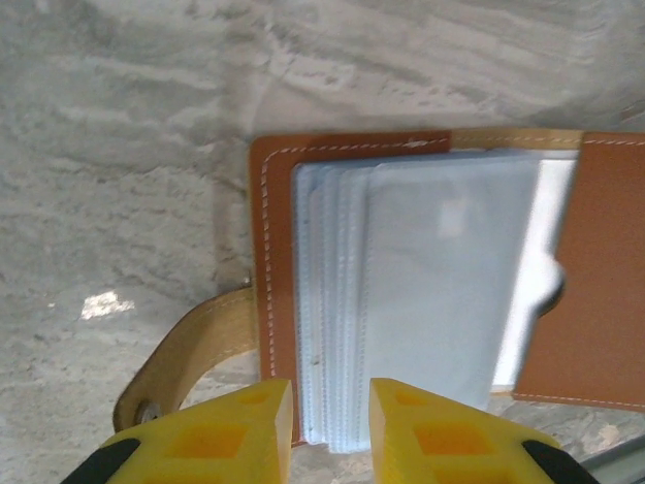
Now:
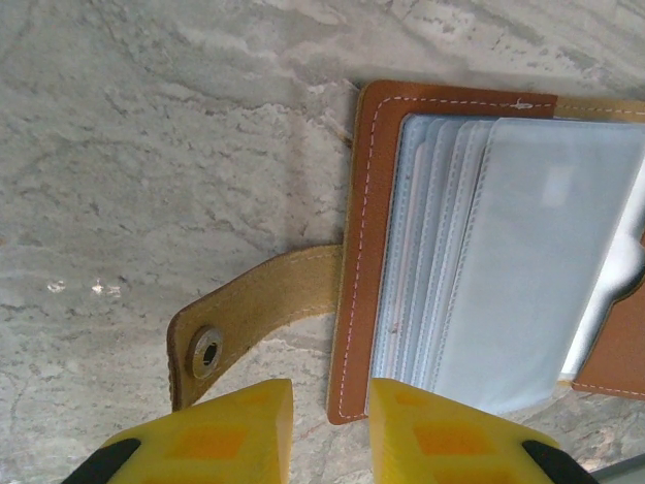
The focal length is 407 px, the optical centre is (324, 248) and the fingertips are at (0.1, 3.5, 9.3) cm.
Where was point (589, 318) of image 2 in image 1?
[518, 332]
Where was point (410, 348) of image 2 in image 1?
[331, 378]
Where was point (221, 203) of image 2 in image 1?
[127, 260]
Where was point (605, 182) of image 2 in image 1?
[502, 209]
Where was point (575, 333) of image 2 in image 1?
[501, 348]
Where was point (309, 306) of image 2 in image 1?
[231, 347]
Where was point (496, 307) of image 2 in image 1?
[410, 332]
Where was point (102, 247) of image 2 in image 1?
[14, 310]
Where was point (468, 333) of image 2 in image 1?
[386, 360]
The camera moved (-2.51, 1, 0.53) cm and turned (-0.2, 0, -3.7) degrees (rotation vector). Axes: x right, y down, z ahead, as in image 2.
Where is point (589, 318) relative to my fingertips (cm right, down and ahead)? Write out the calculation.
In image 1: (518, 332)
Lens distortion: small
Corrected for the turn = (518, 332) rotated by (0.2, 0, 3.7) degrees = (512, 343)
Shift in x = 512 - 589 = -77 px
Pixels from centre = 512 - 324 = 188 px
Depth = (focal length * move right - pixels from centre * move ahead) / shift = (407 * (-2.51) - 188 * 0.53) / (-77) = (-1021.57 - 99.64) / (-77) = -1121.21 / (-77) = 14.6 cm
Right of the camera ~ 9.7 cm
Down from the camera ~ 2.5 cm
From the fingertips = (right, down, depth) - fingertips = (9.7, 2.5, 14.6) - (0.1, 3.5, 9.3) = (9.6, -1.0, 5.3) cm
Is that point where the fingertips would close? no
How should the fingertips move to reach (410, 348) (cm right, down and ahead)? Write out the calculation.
In image 1: (331, 378)
Lens distortion: small
Corrected for the turn = (331, 378) rotated by (0.2, 0, 3.7) degrees = (323, 377)
Shift in x = 323 - 410 = -87 px
Pixels from centre = 323 - 324 = -1 px
Depth = (focal length * move right - pixels from centre * move ahead) / shift = (407 * (-2.51) - (-1) * 0.53) / (-87) = (-1021.57 - (-0.53)) / (-87) = -1021.04 / (-87) = 11.7 cm
Right of the camera = (x - centre x) * depth / focal length = (410 - 324) * 11.7 / 407 = 2.5 cm
Down from the camera = (y - centre y) * depth / focal length = (348 - 248) * 11.7 / 407 = 2.9 cm
From the fingertips = (right, down, depth) - fingertips = (2.5, 2.9, 11.7) - (0.1, 3.5, 9.3) = (2.4, -0.6, 2.4) cm
Is that point where the fingertips would close? no
